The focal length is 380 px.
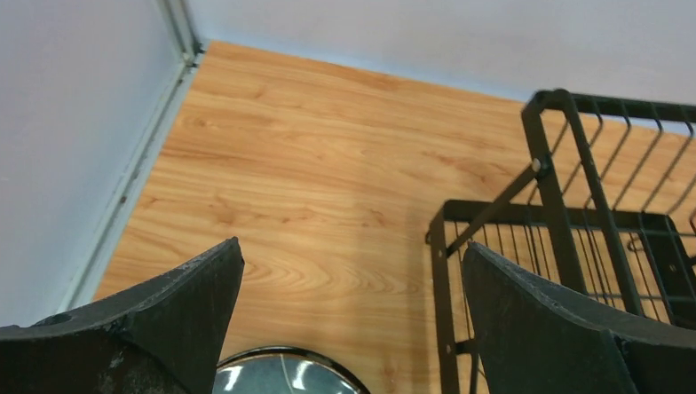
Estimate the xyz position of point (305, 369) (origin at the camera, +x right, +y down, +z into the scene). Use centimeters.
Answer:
(-3.8, 15.6, 34.2)

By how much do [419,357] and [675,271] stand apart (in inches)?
12.07

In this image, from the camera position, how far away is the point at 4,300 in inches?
14.07

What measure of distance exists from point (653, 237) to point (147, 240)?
0.592 m

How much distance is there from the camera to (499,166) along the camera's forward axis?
53.0cm

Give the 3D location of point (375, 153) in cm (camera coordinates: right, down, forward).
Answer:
(3.7, -5.9, 52.1)

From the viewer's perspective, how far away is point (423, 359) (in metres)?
0.405

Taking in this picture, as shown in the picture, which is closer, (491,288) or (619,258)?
(491,288)

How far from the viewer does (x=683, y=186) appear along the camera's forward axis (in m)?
0.544

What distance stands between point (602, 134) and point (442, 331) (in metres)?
0.422

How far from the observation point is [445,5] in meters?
0.490

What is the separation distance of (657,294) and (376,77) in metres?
0.465

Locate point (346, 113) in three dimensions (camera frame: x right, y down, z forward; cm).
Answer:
(-0.2, -11.9, 54.7)

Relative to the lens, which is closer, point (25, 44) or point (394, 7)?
point (25, 44)

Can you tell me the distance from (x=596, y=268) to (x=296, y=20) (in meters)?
0.511

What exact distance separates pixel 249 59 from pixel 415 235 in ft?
1.169

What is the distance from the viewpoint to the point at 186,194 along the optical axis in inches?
18.40

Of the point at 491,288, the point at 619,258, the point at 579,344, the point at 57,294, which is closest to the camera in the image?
the point at 579,344

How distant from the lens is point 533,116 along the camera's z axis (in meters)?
0.248

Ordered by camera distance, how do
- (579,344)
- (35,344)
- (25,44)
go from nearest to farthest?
(35,344) → (579,344) → (25,44)

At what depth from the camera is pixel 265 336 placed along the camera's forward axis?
40.1 cm

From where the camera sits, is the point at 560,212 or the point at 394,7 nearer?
the point at 560,212

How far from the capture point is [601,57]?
51.3 cm
